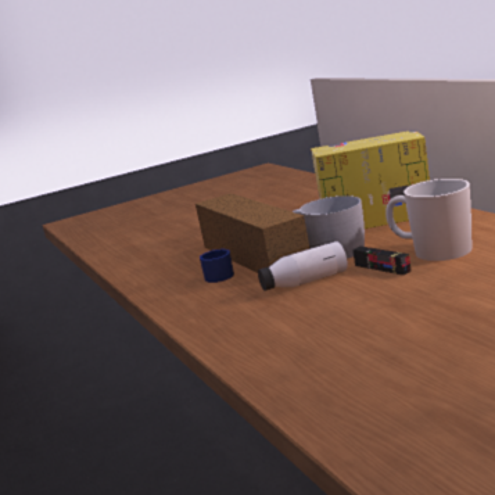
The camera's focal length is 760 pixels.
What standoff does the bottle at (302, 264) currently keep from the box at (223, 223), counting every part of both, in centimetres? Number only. 2.2
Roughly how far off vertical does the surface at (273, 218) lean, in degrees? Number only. 88
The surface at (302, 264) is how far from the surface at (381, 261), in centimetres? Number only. 10.8
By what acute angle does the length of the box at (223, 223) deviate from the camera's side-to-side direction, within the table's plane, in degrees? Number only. 64
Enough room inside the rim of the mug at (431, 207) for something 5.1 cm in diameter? Yes.
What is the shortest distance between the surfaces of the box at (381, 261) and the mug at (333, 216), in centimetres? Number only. 3.0
